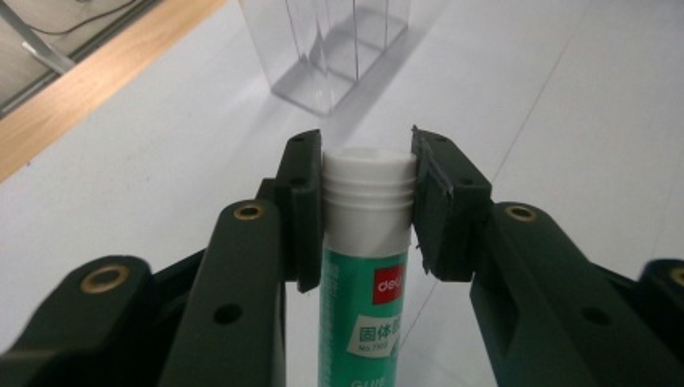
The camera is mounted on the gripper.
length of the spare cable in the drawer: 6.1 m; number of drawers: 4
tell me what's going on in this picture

a dark two-fingered gripper has its jaws around the white cap of a green glue stick, with a clear plastic container on the pale surface behind it.

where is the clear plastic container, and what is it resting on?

the clear plastic container is on the pale white surface.

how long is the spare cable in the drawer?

the spare cable is 6.1 m long.

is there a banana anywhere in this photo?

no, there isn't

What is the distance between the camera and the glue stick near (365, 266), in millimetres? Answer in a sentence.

From the lens, the glue stick near (365, 266) is about 100 mm away.

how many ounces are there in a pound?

16 ounces

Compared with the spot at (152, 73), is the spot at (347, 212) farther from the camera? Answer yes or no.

No.

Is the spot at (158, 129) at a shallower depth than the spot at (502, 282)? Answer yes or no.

No.

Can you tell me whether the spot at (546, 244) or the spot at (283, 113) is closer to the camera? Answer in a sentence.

Depth-wise, of the spot at (546, 244) and the spot at (283, 113), the nearer is the spot at (546, 244).

